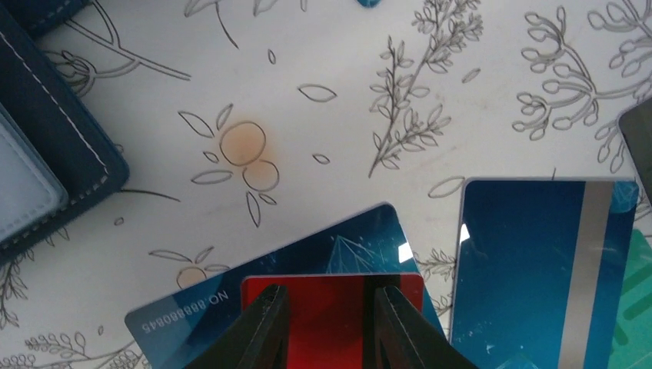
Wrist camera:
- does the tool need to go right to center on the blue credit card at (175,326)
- nope
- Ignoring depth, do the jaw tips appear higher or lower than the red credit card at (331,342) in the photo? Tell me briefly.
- In the photo, the jaw tips appear higher than the red credit card at (331,342).
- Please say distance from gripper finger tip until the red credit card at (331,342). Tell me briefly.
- roughly 0.5 inches
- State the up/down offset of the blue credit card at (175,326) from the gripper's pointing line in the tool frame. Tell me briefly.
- Approximately 0.3 inches down.
